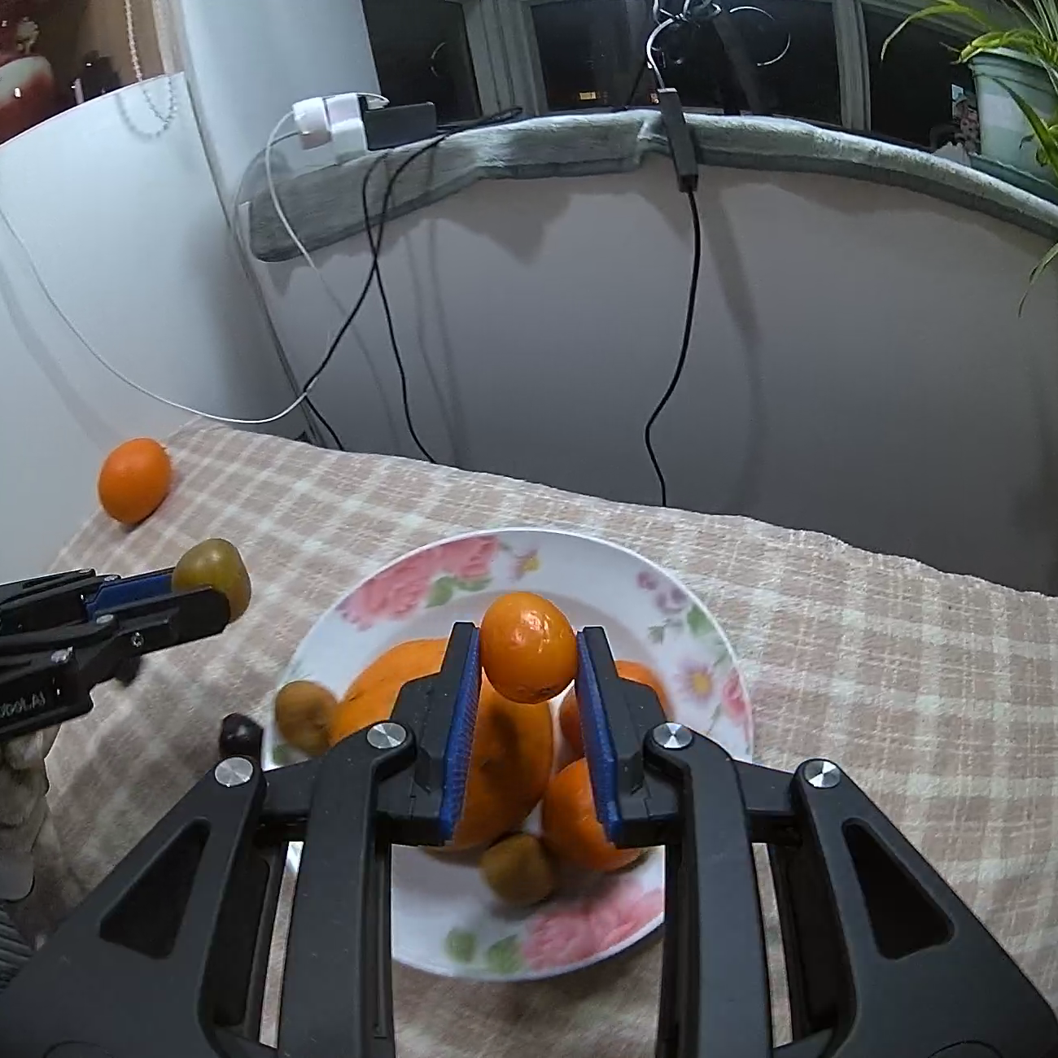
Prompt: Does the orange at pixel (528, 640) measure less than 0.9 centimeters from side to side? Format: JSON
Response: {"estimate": false}

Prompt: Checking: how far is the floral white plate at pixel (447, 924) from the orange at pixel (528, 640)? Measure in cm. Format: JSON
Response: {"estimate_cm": 10.3}

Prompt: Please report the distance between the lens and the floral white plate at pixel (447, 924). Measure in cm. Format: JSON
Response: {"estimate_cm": 11.7}

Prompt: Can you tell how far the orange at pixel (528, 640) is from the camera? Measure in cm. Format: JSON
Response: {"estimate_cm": 11.0}

